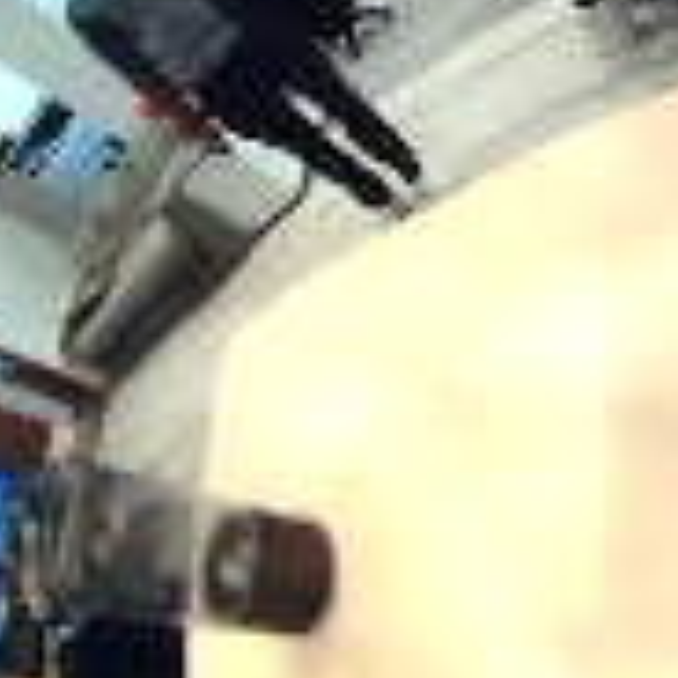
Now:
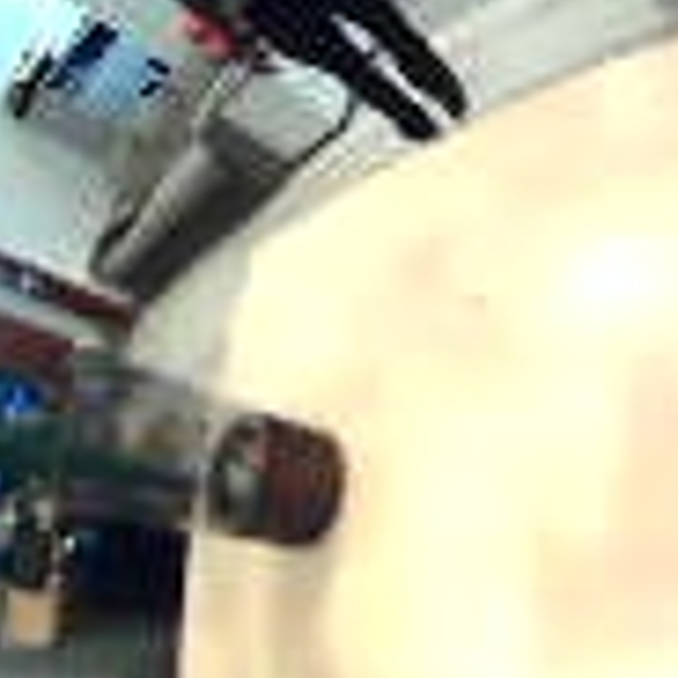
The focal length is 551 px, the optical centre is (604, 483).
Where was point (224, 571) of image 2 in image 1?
[225, 661]
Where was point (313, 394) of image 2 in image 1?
[298, 480]
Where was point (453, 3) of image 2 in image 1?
[398, 67]
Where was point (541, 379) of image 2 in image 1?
[520, 450]
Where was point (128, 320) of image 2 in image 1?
[104, 398]
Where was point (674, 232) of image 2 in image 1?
[634, 298]
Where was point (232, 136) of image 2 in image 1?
[193, 211]
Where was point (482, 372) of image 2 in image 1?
[462, 446]
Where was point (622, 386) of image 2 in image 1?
[598, 452]
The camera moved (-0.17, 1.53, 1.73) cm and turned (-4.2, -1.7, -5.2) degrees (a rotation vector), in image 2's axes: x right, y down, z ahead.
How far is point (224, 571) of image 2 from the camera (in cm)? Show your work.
In image 1: (225, 661)
Lens distortion: too large to triangulate
Estimated depth ≈ 57.0 cm
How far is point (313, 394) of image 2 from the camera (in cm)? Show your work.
In image 1: (298, 480)
Lens distortion: too large to triangulate
Estimated depth ≈ 55.4 cm
